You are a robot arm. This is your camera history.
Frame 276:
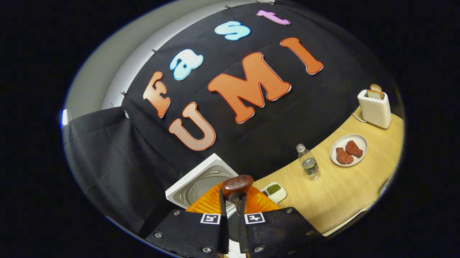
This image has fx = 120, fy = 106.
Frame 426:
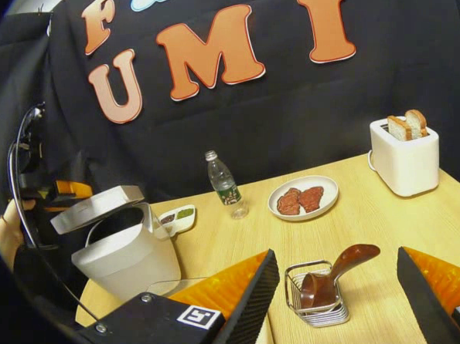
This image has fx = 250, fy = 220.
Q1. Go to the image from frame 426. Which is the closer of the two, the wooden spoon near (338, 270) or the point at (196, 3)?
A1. the wooden spoon near (338, 270)

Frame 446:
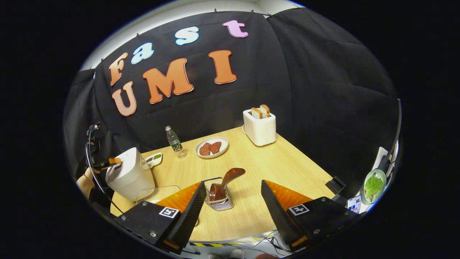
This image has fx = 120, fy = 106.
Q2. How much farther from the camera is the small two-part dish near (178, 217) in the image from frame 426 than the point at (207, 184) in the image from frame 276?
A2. 22.5 inches

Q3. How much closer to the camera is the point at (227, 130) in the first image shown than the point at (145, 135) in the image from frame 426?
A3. 13.0 inches

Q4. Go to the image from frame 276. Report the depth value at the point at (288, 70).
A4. 18.6 inches

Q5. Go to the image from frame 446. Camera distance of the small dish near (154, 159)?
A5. 26.7 inches

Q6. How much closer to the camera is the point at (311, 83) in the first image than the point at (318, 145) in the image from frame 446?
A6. 10.0 inches

